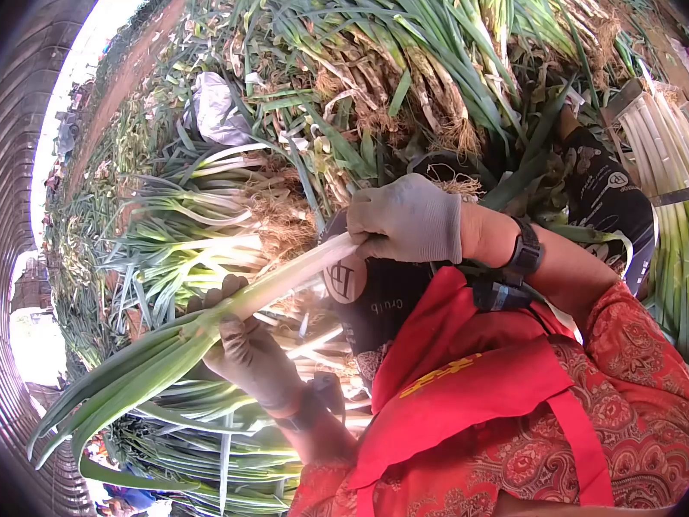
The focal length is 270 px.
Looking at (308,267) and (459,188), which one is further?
(459,188)

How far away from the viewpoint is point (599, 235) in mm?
282

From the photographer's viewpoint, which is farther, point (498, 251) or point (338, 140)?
point (338, 140)

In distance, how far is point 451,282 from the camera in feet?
1.172

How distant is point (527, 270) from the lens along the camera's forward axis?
21.8 cm

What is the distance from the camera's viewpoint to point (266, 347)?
27.3cm

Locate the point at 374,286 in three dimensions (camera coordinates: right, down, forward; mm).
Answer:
(38, 36, 338)

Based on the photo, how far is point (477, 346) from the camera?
33.2 cm

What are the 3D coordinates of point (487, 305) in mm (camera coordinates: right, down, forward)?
(144, 49, 237)

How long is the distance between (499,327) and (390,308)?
0.170 m

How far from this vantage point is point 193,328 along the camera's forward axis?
220 mm

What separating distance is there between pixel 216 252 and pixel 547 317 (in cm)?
81.9

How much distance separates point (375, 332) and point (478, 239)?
0.193 meters

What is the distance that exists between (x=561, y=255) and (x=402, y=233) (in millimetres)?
174

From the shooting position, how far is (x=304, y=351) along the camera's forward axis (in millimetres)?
745

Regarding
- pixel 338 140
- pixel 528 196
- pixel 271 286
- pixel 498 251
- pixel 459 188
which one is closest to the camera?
pixel 498 251

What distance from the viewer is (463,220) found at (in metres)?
0.224

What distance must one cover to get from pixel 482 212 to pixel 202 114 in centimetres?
109.5

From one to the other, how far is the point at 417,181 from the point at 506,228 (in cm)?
9.8

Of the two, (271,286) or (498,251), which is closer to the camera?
(498,251)

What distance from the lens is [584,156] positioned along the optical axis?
367 millimetres

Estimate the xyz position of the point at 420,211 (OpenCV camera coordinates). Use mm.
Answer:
(65, -40, 219)

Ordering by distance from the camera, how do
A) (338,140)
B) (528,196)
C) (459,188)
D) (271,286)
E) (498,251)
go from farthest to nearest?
(338,140) > (528,196) > (459,188) > (271,286) > (498,251)
